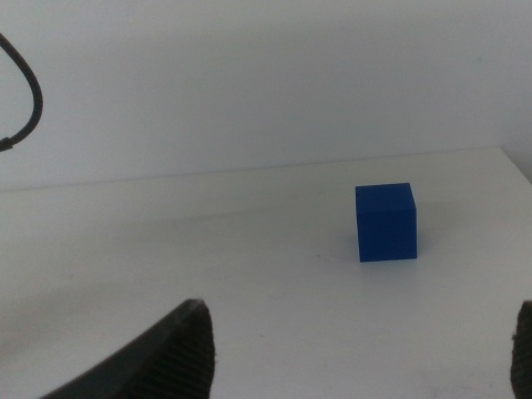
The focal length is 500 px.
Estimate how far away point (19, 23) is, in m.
0.579
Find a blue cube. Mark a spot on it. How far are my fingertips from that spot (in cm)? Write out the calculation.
Where the fingertips would meet: at (366, 332), depth ~ 11.9 cm
Blue cube: at (386, 210), depth ~ 42.6 cm
Ahead = object depth - fingertip depth = 42.6 - 11.9 = 30.7 cm
Right of the fingertips ~ 3.4 cm
Down from the fingertips ~ -2.2 cm
Total distance = sqrt(ahead**2 + right**2 + down**2) = sqrt(30.7**2 + 3.4**2 + (-2.2)**2) = 31.0 cm
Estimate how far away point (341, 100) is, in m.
0.635
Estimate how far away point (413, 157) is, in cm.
66.5
